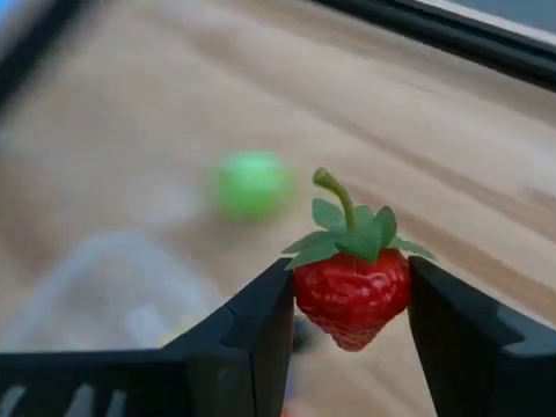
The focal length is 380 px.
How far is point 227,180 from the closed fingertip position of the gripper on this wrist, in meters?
0.190

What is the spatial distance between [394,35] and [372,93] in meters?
0.061

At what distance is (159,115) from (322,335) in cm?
27.3

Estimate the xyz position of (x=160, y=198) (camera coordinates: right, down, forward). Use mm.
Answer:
(-105, -9, 356)

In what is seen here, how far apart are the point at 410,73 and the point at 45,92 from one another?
17.09 inches

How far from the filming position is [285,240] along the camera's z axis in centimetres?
29.1

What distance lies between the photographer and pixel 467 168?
254 mm

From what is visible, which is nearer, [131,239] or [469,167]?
[469,167]

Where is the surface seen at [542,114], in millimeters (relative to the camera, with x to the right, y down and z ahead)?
(186, -67, 246)

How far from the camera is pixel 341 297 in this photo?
0.089 meters

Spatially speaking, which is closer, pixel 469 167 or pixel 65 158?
pixel 469 167

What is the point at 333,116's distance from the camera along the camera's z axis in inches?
12.35

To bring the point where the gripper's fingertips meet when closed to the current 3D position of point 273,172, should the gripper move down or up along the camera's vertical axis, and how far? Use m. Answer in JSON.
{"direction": "up", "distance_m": 0.046}

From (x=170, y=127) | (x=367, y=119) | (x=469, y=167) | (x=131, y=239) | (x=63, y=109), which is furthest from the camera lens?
(x=63, y=109)

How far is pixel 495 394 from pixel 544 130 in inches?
9.95

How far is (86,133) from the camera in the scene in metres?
0.430

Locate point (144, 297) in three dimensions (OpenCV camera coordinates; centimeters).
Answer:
(-11.0, 7.4, 32.4)

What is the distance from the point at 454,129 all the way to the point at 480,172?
0.129ft

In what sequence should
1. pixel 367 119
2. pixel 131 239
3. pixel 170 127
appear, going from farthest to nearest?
pixel 170 127 → pixel 131 239 → pixel 367 119

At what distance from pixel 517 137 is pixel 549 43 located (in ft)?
0.250

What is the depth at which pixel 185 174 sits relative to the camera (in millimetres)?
354

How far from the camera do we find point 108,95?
1.443ft

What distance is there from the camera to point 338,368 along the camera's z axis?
0.244m

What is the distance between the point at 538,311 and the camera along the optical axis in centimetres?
20.9

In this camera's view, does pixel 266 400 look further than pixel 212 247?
No

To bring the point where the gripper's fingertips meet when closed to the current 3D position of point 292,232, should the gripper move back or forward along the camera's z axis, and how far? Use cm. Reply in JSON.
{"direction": "forward", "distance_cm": 18.4}

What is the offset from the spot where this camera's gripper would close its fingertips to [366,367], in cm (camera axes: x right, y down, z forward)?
(3.5, 8.4, 13.0)
